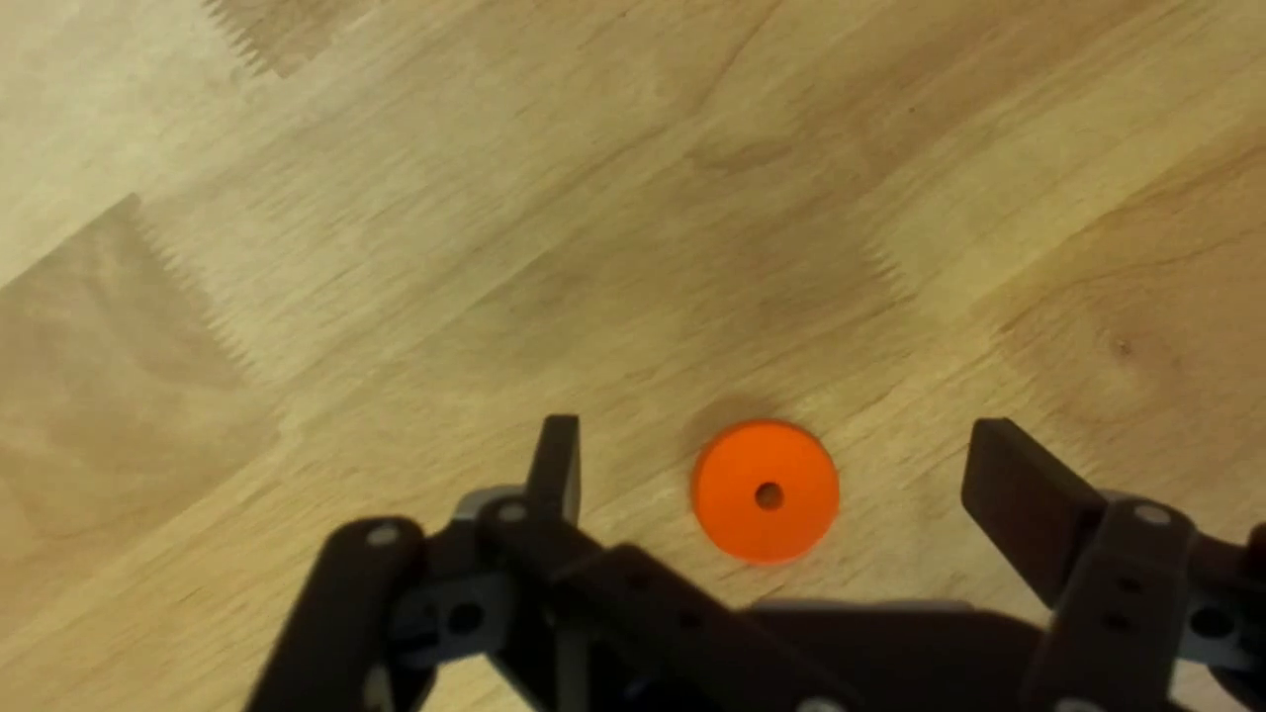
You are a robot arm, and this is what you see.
Q: How far should the jaws open to grab the orange disc @ (767, 483)? [centimetres] Tell me briefly.
A: I'd say 3.6 centimeters.
Q: Estimate the distance between the camera and the orange disc @ (767, 483). [centimetres] Tell me briefly.
A: 18.5 centimeters.
